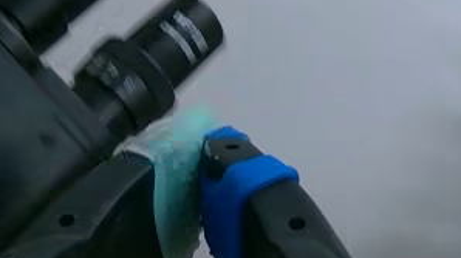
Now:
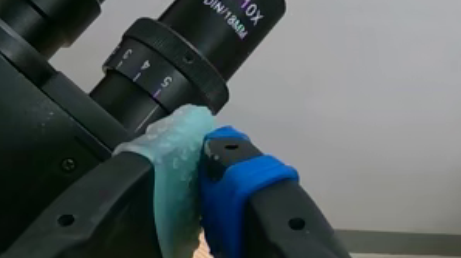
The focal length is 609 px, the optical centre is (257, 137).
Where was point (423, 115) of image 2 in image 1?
[327, 186]
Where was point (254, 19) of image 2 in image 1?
[200, 47]
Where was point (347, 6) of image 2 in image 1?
[262, 80]
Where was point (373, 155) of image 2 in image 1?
hidden
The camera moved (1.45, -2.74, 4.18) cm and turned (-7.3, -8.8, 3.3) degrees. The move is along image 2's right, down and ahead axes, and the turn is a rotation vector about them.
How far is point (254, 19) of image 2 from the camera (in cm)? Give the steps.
In image 1: (200, 47)
Lens distortion: small
Without the rotation = (200, 47) rotated by (7.3, 8.8, -3.3) degrees = (286, -33)
Disparity in y = -33 - 19 = -52 px
Pixels from centre = -33 - 137 = -170 px
Depth = (focal length · move down - pixels from centre · move ahead) / disparity = (609 · (-2.74) - (-170) · 4.18) / (-52) = (-1668.66 - (-710.6)) / (-52) = -958.06 / (-52) = 18.4 cm
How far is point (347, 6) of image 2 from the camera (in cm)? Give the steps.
In image 1: (262, 80)
Lens distortion: small
Without the rotation = (262, 80) rotated by (7.3, 8.8, -3.3) degrees = (352, -4)
Disparity in y = -4 - 6 = -10 px
Pixels from centre = -4 - 137 = -141 px
Depth = (focal length · move down - pixels from centre · move ahead) / disparity = (609 · (-2.74) - (-141) · 4.18) / (-10) = (-1668.66 - (-589.38)) / (-10) = -1079.28 / (-10) = 107.9 cm
